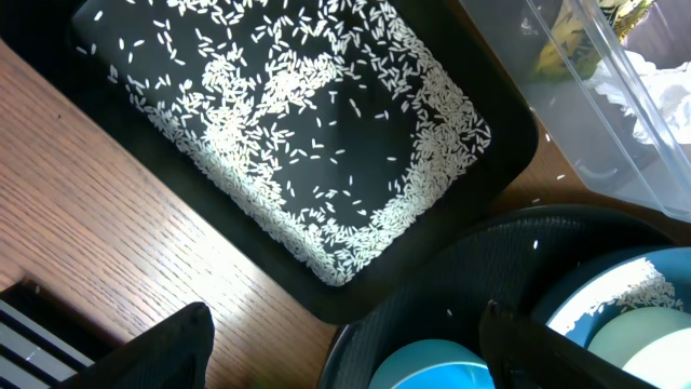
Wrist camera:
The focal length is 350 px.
Camera view: the black tray located at column 35, row 19 left or right of the gripper?
Left

in gripper frame, up/down to the black tray located at column 35, row 19?
Up by 2.9 inches

